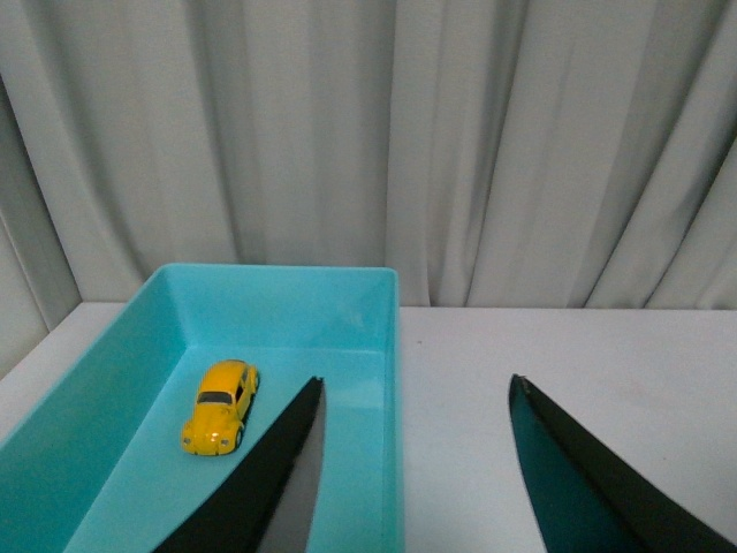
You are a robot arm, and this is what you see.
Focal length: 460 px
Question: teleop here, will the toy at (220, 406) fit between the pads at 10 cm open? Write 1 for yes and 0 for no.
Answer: 1

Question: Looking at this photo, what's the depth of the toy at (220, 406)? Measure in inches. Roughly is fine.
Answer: 15

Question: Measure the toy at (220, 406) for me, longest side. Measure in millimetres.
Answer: 89

